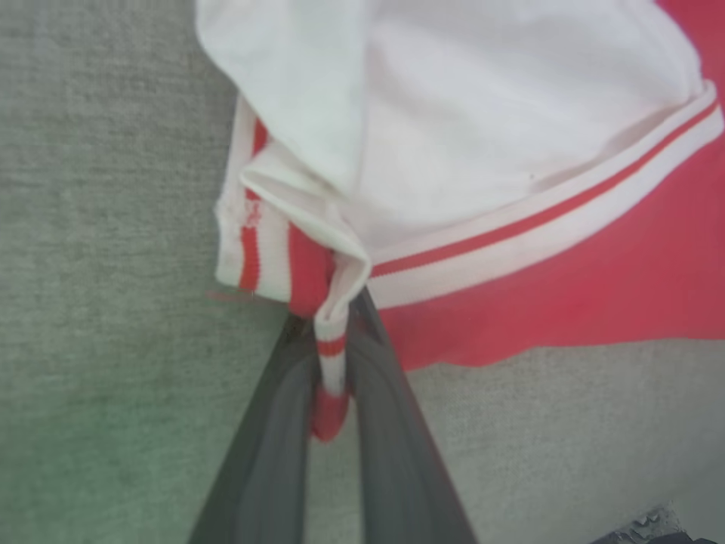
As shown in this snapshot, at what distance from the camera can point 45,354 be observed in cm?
7.5

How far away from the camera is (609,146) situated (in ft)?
0.38

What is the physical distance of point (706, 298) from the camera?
16.0cm

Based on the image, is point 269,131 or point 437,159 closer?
point 269,131

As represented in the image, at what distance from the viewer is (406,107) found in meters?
0.09

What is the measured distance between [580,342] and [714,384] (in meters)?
0.11

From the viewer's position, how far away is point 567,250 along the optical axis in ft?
0.39

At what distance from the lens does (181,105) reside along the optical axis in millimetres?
77

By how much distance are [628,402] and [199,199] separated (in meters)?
0.18

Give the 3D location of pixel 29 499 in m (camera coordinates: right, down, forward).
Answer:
(-0.076, 0.052, 0.079)

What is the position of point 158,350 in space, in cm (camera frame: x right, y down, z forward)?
(-4.7, 1.8, 8.3)

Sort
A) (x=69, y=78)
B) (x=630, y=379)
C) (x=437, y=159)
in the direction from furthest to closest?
1. (x=630, y=379)
2. (x=437, y=159)
3. (x=69, y=78)

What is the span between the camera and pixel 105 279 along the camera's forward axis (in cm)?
7.7

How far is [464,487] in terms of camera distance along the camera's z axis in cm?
13.2

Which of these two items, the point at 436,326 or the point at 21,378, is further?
the point at 436,326

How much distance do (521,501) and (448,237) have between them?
4.40 inches

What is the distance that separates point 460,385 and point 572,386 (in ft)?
0.17

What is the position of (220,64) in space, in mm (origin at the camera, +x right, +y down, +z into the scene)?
(-29, -43, 73)

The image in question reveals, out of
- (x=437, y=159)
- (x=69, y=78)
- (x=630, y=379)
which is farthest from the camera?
(x=630, y=379)

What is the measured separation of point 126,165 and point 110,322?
0.03 m

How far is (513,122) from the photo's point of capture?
3.96 inches

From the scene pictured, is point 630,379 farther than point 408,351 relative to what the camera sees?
Yes

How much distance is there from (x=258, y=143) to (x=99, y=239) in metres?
0.04
